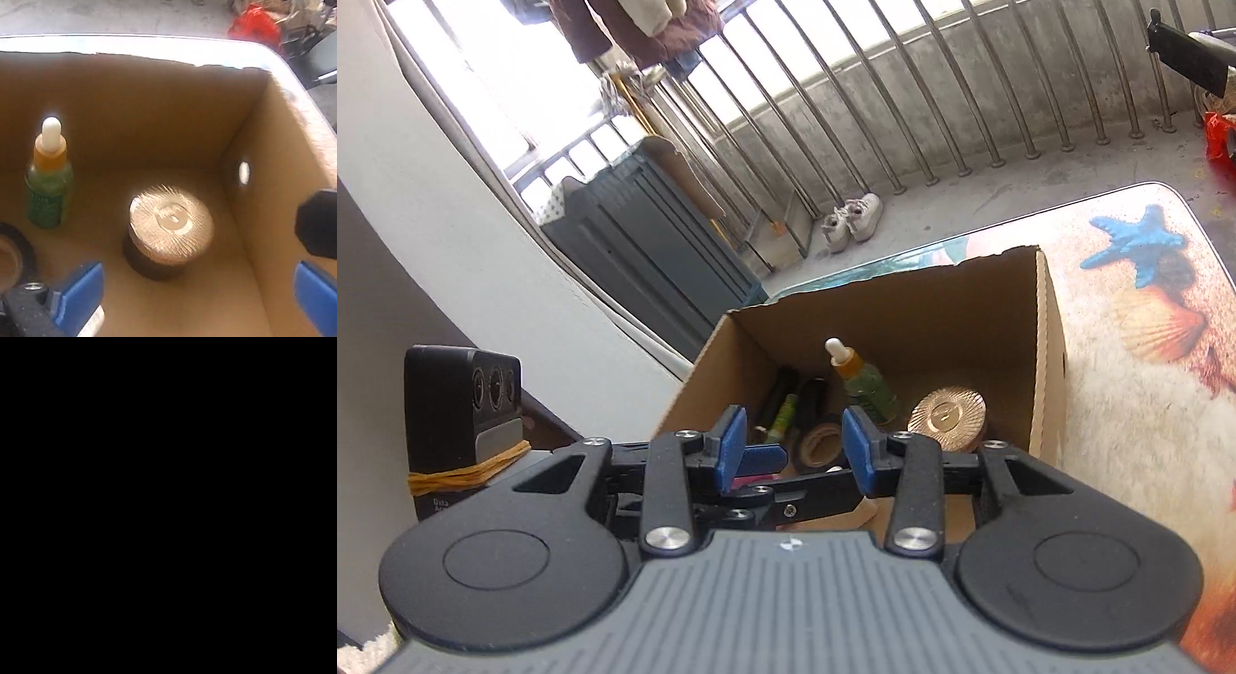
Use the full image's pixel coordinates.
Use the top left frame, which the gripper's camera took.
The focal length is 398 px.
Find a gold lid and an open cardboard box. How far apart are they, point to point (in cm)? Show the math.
Gold lid: pixel (169, 232), depth ≈ 24.7 cm
Open cardboard box: pixel (308, 152), depth ≈ 24.9 cm
Offset in the image plane ≈ 10.2 cm
Depth offset = 24.9 - 24.7 = 0.2 cm
Distance = √(offset in the image plane² + depth offset²) = √(10.2² + 0.2²) = 10.2 cm
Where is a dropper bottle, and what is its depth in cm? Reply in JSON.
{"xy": [48, 179], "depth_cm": 23.3}
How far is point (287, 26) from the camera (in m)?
1.34
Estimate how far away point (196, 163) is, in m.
0.34
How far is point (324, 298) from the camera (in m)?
0.12
